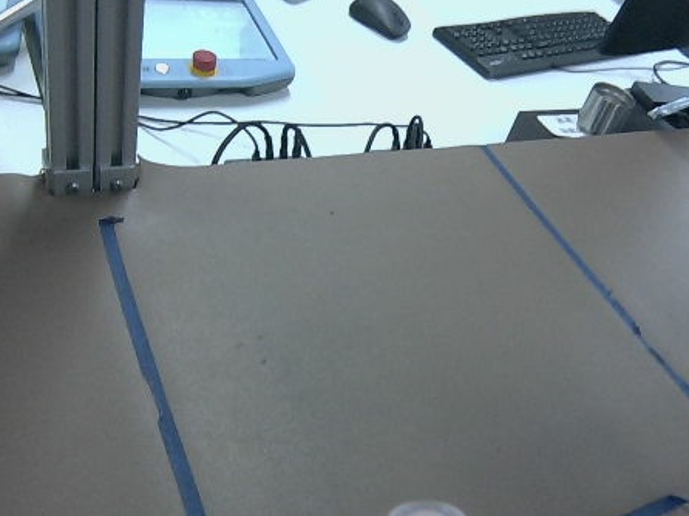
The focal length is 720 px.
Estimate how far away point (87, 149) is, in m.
0.53
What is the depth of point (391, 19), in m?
1.27
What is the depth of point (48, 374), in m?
0.47
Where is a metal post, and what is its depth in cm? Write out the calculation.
Pixel: (82, 31)
Edges: (44, 36), (141, 36)
Size in pixels = 141 - 44 = 97 px
True size: about 6.1 cm
Depth = focal length * true size / size in pixels = 720 * 6.1 / 97 = 45.3 cm
